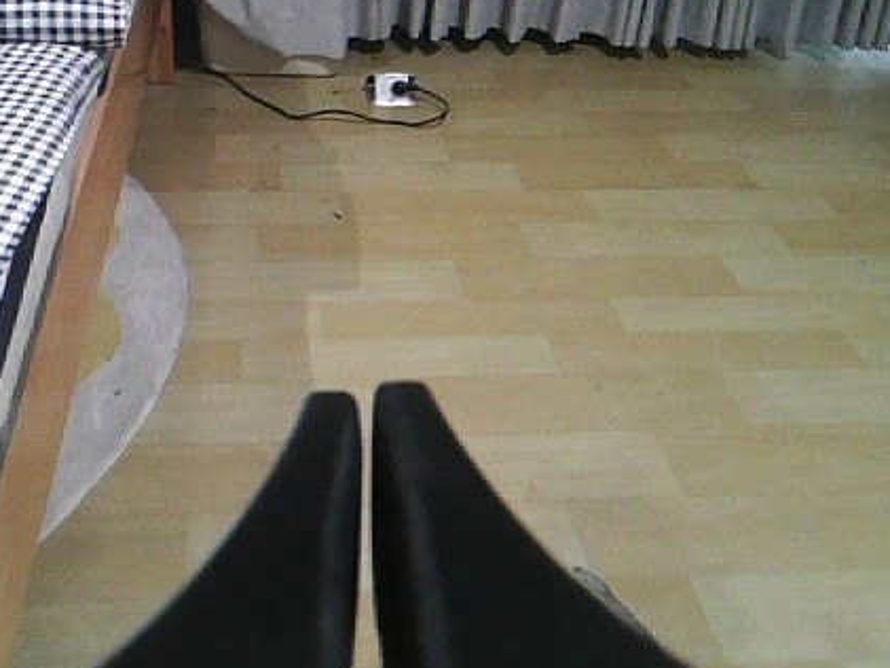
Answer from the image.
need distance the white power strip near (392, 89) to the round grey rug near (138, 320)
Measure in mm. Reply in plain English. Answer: The distance from the white power strip near (392, 89) to the round grey rug near (138, 320) is 1008 mm.
